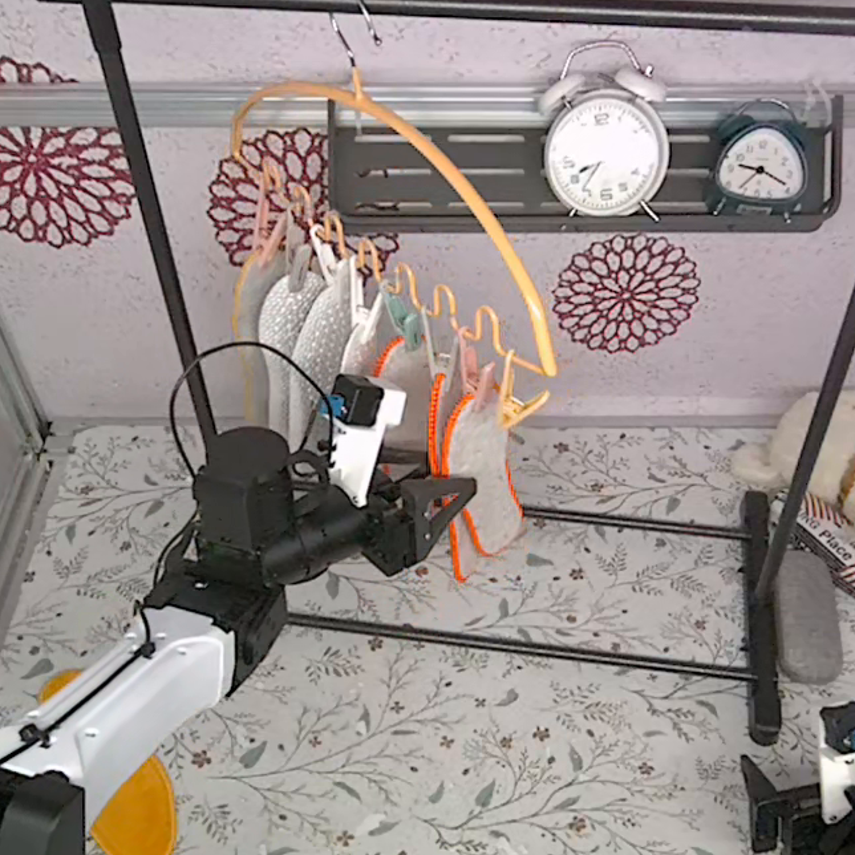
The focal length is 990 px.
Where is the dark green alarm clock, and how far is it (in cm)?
(761, 155), 91.8 cm
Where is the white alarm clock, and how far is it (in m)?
(607, 116), 0.887 m
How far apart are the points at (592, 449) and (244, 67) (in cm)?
57.8
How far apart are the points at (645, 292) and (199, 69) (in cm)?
53.4
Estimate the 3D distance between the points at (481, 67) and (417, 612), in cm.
54.9
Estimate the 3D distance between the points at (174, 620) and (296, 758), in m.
0.370
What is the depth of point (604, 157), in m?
0.894
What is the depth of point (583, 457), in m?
1.208
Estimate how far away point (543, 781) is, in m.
0.939
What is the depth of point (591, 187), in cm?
90.7
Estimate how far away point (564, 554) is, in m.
1.115
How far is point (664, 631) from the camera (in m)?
1.048
